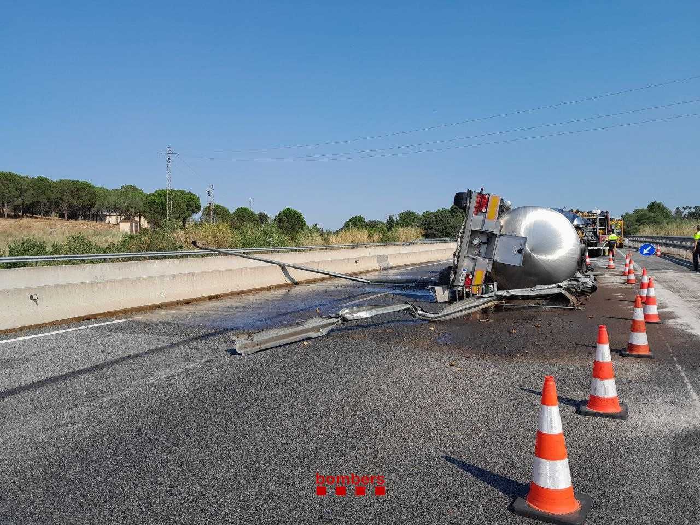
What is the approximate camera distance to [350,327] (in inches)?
374

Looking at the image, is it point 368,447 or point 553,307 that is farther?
point 553,307

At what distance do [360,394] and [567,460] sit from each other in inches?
100

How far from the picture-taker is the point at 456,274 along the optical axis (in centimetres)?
1124

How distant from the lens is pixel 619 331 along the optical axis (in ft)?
29.8

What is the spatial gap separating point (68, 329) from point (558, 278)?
10.0m

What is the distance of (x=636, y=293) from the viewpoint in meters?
14.4

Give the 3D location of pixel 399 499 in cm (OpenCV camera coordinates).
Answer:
(31, 151, 339)

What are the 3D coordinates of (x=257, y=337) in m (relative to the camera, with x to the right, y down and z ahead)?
(-1.28, 1.03, 7.38)

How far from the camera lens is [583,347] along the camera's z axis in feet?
25.7

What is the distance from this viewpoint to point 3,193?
74125 millimetres

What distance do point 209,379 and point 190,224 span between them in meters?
23.2

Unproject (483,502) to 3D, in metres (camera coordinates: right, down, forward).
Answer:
(0.84, 1.51, 3.35)

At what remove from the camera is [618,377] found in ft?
20.6

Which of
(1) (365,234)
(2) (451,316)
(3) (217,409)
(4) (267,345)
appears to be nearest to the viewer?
(3) (217,409)

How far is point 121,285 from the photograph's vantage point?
38.6 ft

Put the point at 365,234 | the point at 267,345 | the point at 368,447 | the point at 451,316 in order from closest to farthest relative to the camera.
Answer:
the point at 368,447
the point at 267,345
the point at 451,316
the point at 365,234

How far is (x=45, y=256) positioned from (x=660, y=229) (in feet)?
191

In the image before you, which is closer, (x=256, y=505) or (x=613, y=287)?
(x=256, y=505)

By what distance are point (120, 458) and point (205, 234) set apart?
72.9 ft

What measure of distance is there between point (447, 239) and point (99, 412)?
162 ft

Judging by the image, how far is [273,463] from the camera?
3.91 metres

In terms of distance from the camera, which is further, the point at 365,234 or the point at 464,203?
the point at 365,234
